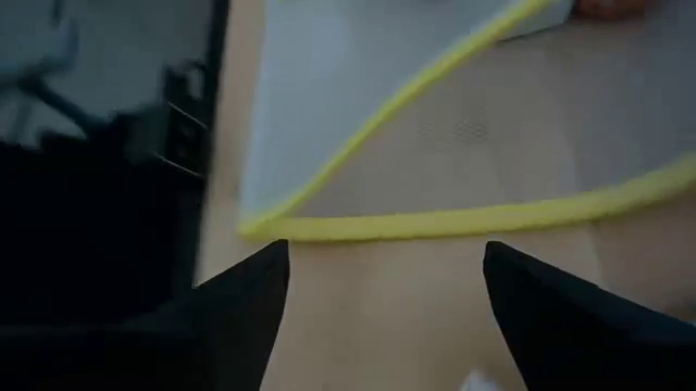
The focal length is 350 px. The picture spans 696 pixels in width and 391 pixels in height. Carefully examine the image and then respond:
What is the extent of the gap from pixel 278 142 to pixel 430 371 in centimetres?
18.6

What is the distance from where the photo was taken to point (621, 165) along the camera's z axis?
0.20 m

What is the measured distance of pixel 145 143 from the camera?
0.23 m

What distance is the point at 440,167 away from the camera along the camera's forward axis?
8.97 inches

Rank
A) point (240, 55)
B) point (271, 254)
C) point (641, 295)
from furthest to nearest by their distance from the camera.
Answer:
point (240, 55) → point (641, 295) → point (271, 254)

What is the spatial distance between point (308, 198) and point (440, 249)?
0.315ft

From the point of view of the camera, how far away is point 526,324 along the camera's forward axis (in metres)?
0.08

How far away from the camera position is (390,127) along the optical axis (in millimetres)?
247

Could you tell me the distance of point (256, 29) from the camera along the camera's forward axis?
1.037ft

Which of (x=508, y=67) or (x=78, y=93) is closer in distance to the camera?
(x=508, y=67)

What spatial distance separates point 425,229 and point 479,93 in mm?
100

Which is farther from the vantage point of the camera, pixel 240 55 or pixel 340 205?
pixel 240 55

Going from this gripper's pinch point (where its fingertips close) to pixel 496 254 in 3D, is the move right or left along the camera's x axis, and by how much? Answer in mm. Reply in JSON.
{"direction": "right", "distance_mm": 30}

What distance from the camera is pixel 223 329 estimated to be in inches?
2.58

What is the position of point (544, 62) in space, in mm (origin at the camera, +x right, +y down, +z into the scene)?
(129, -89, 230)

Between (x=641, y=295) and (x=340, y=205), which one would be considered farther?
(x=340, y=205)

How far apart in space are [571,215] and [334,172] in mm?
147

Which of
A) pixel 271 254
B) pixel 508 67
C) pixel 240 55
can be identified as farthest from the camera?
pixel 240 55

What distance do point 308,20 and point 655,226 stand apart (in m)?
0.28

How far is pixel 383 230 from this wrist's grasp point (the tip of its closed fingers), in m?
0.12

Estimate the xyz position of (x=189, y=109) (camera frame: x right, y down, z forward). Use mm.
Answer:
(-126, -70, 280)

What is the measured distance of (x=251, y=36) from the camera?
315 mm

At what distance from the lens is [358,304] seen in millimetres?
216

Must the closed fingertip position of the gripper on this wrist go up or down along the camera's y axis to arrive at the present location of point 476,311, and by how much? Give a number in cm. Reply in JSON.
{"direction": "down", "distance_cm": 4.5}

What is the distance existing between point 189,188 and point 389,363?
0.19 m

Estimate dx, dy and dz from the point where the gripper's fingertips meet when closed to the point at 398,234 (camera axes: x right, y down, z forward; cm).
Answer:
(2.1, 0.5, 11.3)

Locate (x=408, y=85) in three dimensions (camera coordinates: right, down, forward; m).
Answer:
(0.043, -0.080, 0.253)
